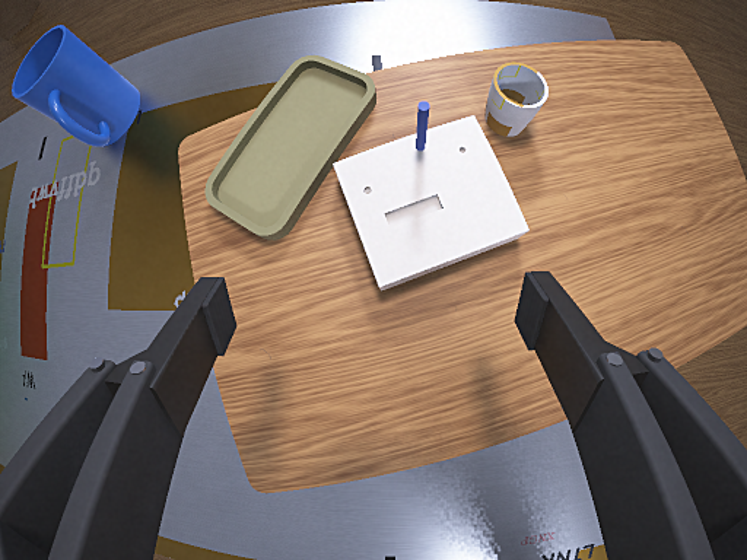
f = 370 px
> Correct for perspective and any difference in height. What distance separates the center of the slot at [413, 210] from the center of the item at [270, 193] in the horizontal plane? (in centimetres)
10.5 centimetres
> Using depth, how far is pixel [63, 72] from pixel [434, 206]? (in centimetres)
29.6 centimetres
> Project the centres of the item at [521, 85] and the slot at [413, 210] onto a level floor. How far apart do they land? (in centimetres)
10.7 centimetres
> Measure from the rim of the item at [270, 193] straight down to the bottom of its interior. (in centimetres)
1.0 centimetres
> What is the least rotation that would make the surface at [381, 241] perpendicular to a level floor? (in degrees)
90 degrees
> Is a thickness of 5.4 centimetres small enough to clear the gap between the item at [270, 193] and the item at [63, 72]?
yep
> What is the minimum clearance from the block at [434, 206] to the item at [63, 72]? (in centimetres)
19.9 centimetres
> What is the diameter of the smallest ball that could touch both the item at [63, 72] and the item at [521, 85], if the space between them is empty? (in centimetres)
29.6 centimetres
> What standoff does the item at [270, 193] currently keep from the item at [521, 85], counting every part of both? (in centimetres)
7.9 centimetres
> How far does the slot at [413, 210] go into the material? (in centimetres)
0.5 centimetres
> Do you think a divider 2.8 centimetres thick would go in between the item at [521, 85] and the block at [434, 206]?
nope
